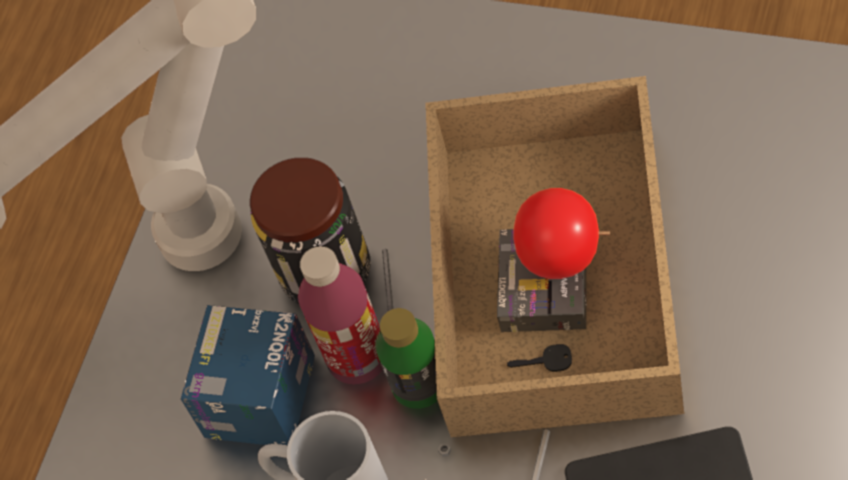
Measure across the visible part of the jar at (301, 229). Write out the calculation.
True size ≈ 8.5 cm
Opposite edges: (261, 244), (353, 210)
Size in pixels = √((353 − 261)² + (244 − 210)²) = 98 px
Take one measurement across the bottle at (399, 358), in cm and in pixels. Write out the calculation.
True size ≈ 4.7 cm
Opposite edges: (379, 359), (435, 357)
Size in pixels = √((435 − 379)² + (359 − 357)²) = 56 px
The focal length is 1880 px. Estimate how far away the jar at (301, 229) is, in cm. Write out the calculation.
Distance = focal length × true size / size in pixels = 1880 × 8.5 / 98 = 163.1 cm
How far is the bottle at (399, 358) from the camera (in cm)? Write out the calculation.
Distance = focal length × true size / size in pixels = 1880 × 4.7 / 56 = 157.8 cm
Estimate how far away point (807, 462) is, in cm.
155.4
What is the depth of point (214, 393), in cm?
158.6
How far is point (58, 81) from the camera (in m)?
1.56
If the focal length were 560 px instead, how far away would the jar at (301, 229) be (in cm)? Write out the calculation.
Distance = focal length × true size / size in pixels = 560 × 8.5 / 98 = 48.6 cm
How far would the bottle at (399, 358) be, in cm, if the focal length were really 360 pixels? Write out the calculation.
Distance = focal length × true size / size in pixels = 360 × 4.7 / 56 = 30.2 cm
